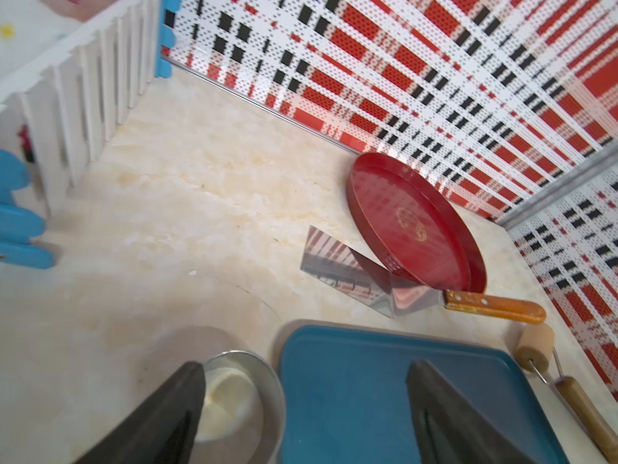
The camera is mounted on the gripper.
Question: How far apart are the jaw tips and the steel cup at 249,385? Tell me briefly.
Answer: Around 13.0 cm to the steel cup at 249,385.

